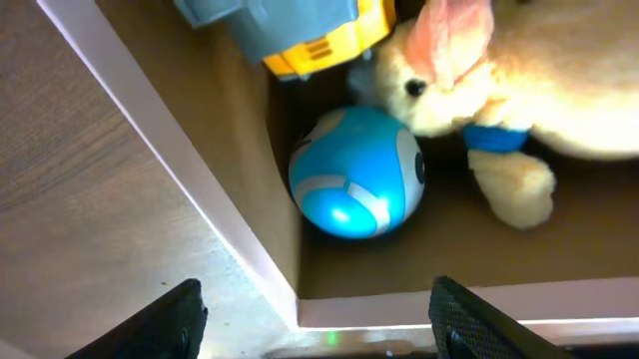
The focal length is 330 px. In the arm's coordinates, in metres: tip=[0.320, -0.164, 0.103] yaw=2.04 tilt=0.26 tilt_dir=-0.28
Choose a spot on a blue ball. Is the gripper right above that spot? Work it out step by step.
Blue ball: pixel (356, 173)
Going straight down, the gripper lands at: (336, 210)
Error right in the image: about 0.006 m
Error up in the image: about 0.014 m
Image right, in the arm's axes = (cos(yaw), sin(yaw)) = (cos(2.04), sin(2.04)) = (-0.452, 0.892)
Image up, in the arm's axes = (-sin(yaw), cos(yaw)) = (-0.892, -0.452)
Move = error right * image right + error up * image up = 0.006 * (-0.452, 0.892) + 0.014 * (-0.892, -0.452) = (-0.015, -0.001) m
Target = tip + move = (0.320, -0.164) + (-0.015, -0.001) = (0.305, -0.165) m
Distance to move = sqrt((-0.015)^2 + (-0.001)^2) = 0.015 m
Lined up (within 0.02 m)? 0.015 < 0.02, so yes
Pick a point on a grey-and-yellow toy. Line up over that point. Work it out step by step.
Grey-and-yellow toy: pixel (291, 31)
Going straight down, the gripper lands at: (336, 210)
Error right in the image: about -0.015 m
Error up in the image: about 0.063 m
Image right, in the arm's axes = (cos(yaw), sin(yaw)) = (cos(2.04), sin(2.04)) = (-0.452, 0.892)
Image up, in the arm's axes = (-sin(yaw), cos(yaw)) = (-0.892, -0.452)
Move = error right * image right + error up * image up = -0.015 * (-0.452, 0.892) + 0.063 * (-0.892, -0.452) = (-0.049, -0.042) m
Target = tip + move = (0.320, -0.164) + (-0.049, -0.042) = (0.271, -0.206) m
Distance to move = sqrt((-0.049)^2 + (-0.042)^2) = 0.065 m
Lined up already (within 0.02 m)? 0.065 >= 0.02, so no
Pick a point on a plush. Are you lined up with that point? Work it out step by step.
Plush: pixel (509, 80)
Going straight down, the gripper lands at: (336, 210)
Error right in the image: about 0.053 m
Error up in the image: about 0.046 m
Image right, in the arm's axes = (cos(yaw), sin(yaw)) = (cos(2.04), sin(2.04)) = (-0.452, 0.892)
Image up, in the arm's axes = (-sin(yaw), cos(yaw)) = (-0.892, -0.452)
Move = error right * image right + error up * image up = 0.053 * (-0.452, 0.892) + 0.046 * (-0.892, -0.452) = (-0.065, 0.026) m
Target = tip + move = (0.320, -0.164) + (-0.065, 0.026) = (0.255, -0.138) m
Distance to move = sqrt((-0.065)^2 + 0.026^2) = 0.070 m
Lined up (within 0.02 m)? 0.070 >= 0.02, so no
